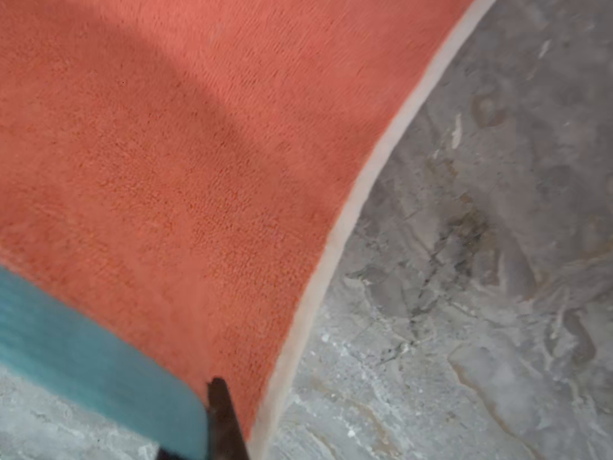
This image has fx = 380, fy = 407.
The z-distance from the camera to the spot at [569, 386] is 21.6 centimeters.
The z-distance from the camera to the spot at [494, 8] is 16.3 centimeters.
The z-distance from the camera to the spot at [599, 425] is 22.5 centimeters.
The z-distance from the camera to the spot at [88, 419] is 17.1 centimeters.
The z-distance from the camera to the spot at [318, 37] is 13.5 centimeters.
